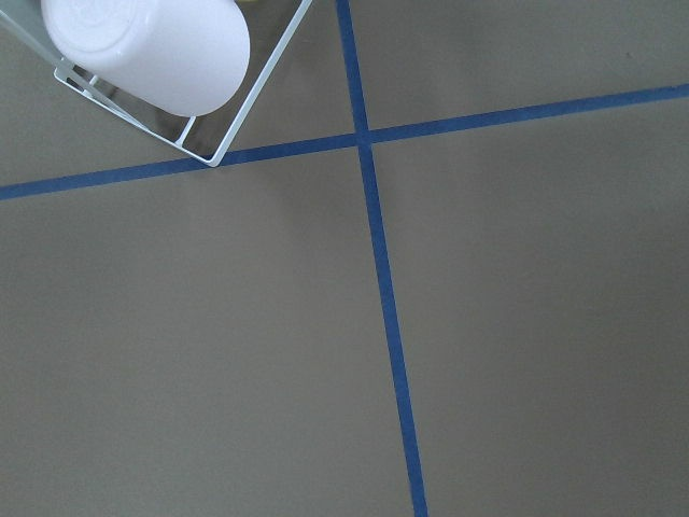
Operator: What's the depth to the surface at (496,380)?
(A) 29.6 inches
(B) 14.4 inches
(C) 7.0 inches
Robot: B
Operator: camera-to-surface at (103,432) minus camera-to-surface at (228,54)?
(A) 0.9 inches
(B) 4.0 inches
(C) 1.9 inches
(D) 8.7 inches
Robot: B
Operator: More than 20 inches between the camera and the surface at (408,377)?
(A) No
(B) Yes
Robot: A
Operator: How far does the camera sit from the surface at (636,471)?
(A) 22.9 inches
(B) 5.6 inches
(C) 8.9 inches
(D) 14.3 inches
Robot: D
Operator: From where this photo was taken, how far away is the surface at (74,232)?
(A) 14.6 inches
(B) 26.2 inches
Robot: A
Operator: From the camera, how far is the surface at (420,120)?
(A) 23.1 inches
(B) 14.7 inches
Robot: B
